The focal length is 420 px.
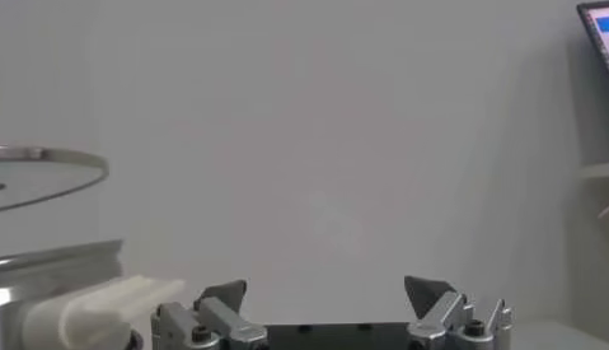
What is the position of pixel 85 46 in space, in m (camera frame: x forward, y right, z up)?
(0.633, -0.323, 0.189)

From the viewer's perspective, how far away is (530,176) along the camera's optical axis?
64.2 centimetres

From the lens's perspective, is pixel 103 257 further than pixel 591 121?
No

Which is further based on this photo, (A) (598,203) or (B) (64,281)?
(A) (598,203)

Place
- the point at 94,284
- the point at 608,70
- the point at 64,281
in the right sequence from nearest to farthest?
the point at 64,281, the point at 94,284, the point at 608,70

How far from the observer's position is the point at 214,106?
0.632 metres

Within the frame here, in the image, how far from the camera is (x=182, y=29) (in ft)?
2.110

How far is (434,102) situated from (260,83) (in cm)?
26.9

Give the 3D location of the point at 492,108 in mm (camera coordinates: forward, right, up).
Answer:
(653, 295, 103)

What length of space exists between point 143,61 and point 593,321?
2.587ft

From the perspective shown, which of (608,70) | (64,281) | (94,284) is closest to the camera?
(64,281)

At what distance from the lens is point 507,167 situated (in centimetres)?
64.3

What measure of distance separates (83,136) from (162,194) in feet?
0.459

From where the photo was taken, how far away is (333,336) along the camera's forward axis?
0.515 feet

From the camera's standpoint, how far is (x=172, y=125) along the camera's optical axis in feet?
2.053

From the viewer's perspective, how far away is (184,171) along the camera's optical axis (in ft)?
2.026

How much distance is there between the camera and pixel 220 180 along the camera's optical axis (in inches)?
24.39

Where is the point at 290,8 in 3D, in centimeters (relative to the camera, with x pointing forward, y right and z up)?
(65.5, -2.1, 25.4)

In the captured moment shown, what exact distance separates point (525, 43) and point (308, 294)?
522 mm

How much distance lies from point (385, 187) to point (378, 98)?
0.137 m

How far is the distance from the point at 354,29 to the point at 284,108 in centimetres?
16.5

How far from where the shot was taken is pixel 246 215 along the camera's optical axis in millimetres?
617
